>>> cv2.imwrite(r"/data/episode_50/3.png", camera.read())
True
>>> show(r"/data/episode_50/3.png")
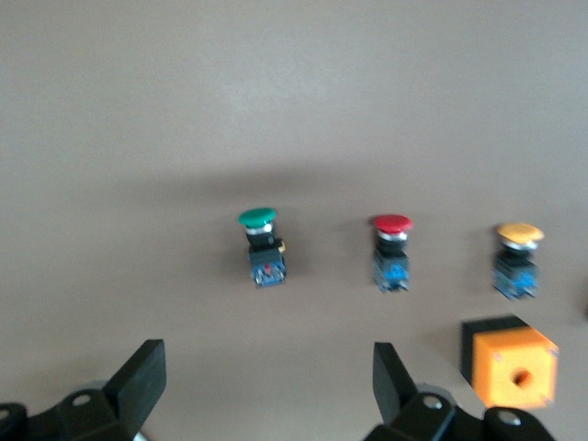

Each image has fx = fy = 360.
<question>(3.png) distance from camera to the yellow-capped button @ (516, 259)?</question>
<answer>15.3in</answer>
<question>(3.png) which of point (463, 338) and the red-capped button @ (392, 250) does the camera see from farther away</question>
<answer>Point (463, 338)</answer>
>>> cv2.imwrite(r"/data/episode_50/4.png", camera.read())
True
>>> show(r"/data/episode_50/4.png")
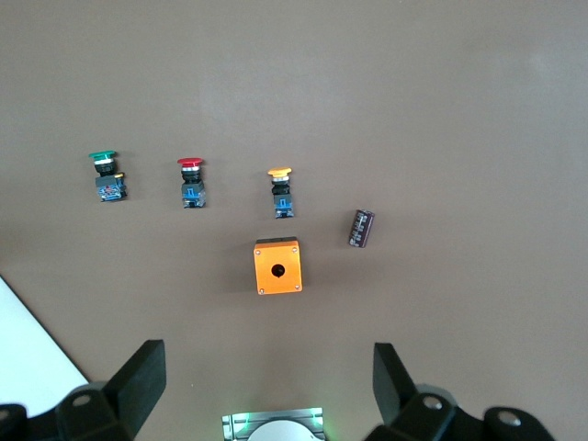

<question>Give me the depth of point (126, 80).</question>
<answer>22.0in</answer>
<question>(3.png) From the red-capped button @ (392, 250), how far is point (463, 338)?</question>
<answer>6.7in</answer>
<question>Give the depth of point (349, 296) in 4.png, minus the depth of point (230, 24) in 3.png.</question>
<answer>12.5in</answer>
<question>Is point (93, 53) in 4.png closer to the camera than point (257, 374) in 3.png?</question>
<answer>No</answer>
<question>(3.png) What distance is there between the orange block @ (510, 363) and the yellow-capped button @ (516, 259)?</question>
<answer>4.4in</answer>
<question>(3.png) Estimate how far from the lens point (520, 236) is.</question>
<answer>14.8in</answer>
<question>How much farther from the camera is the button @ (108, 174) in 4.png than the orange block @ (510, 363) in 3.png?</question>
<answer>7.4in</answer>
